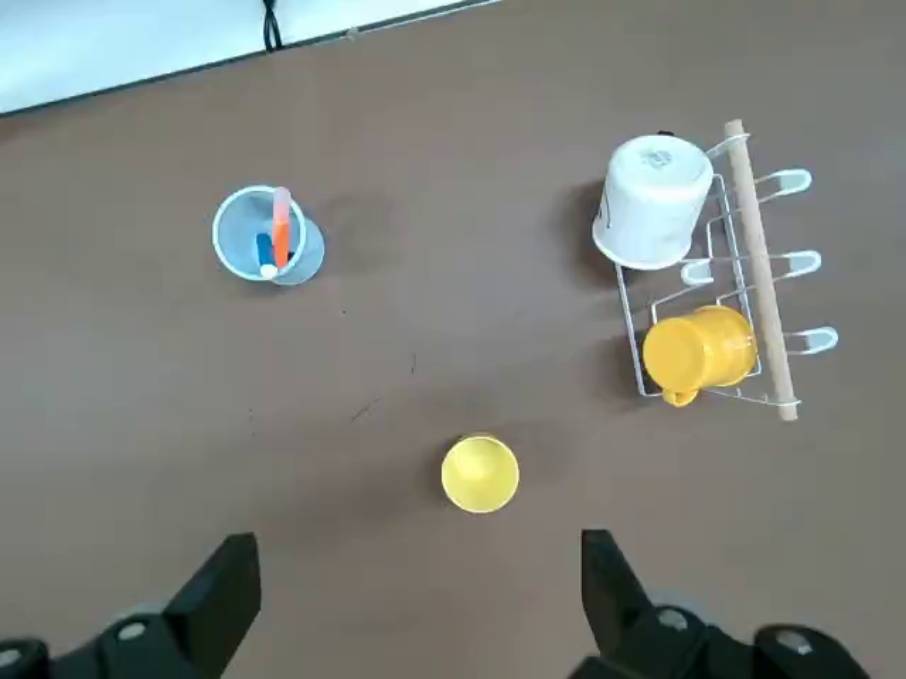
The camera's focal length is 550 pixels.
Given the gripper's current pointing direction, how far ahead of the fingertips is the yellow cup located at (482, 473) (cm)? Just the number.
41
